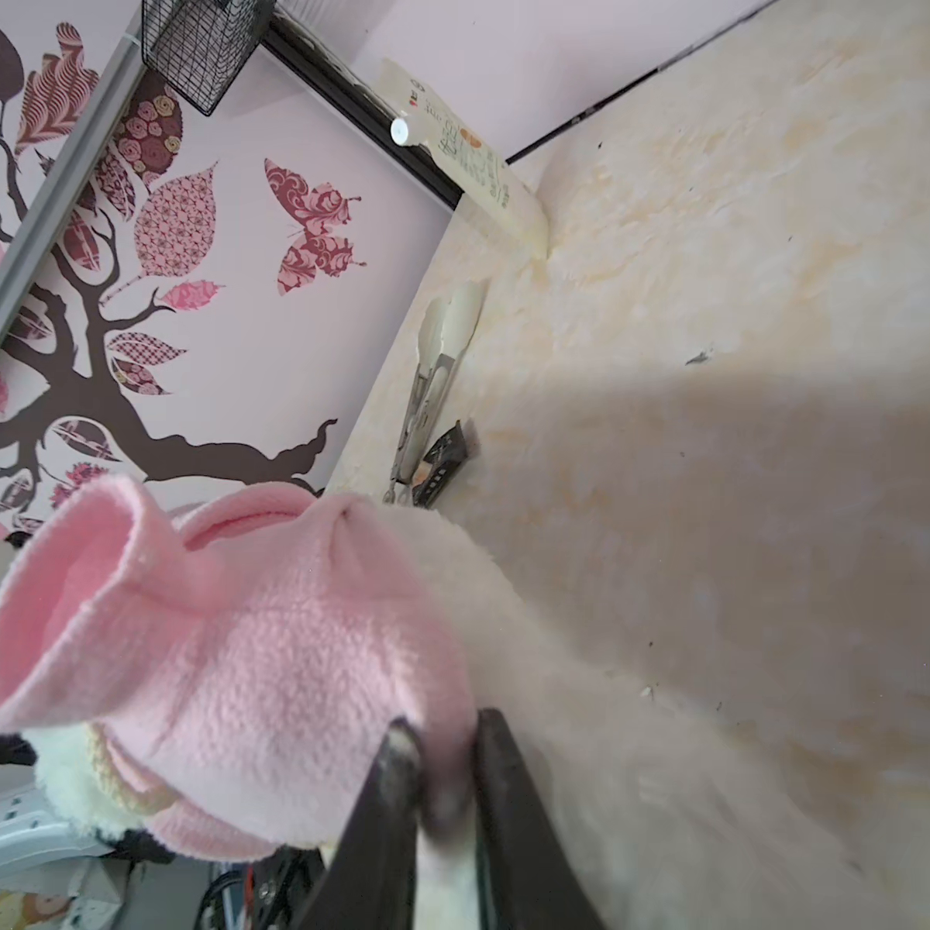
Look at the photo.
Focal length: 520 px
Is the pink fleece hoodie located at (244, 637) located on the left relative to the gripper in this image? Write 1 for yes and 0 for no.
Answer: 1
